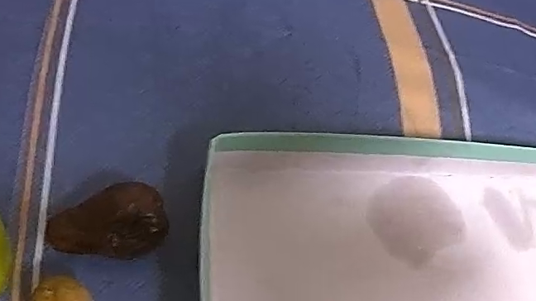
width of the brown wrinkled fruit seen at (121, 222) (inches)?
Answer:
1.2 in
